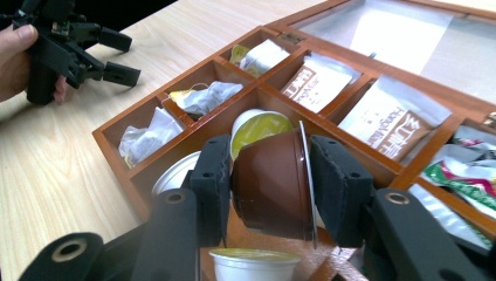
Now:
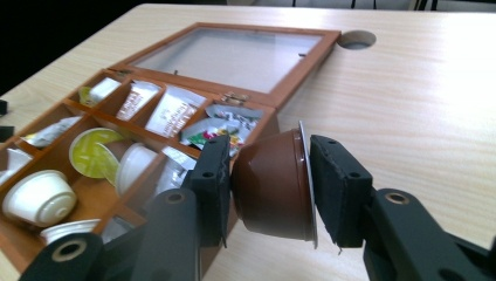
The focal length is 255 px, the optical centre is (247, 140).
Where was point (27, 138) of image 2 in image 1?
[174, 98]
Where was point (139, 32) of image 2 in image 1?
out of view
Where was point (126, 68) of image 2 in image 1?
[292, 32]
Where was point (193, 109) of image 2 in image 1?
[415, 121]
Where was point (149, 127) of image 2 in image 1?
[345, 128]
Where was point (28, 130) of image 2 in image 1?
[172, 86]
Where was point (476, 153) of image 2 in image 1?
out of view
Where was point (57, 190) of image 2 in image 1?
hidden
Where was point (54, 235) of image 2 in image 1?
[235, 268]
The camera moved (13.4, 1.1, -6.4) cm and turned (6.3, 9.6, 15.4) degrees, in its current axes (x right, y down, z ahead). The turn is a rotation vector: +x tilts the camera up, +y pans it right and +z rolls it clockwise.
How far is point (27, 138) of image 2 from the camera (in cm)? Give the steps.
In image 1: (174, 98)
Lens distortion: small
Without the rotation = (174, 98) rotated by (-6.3, -9.6, -15.4) degrees = (121, 152)
Disparity in x = 121 − 27 = 94 px
Pixels from centre = 121 − 247 = -126 px
Depth = (focal length × move right − pixels from centre × move ahead) ÷ disparity = (255 × 13.4 − (-126) × (-6.4)) ÷ 94 = (3417 − 806.4) ÷ 94 = 2610.6 ÷ 94 = 27.8 cm
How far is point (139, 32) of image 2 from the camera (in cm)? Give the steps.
In image 1: out of view, so can't triangulate
Estimated depth ≈ 53.1 cm
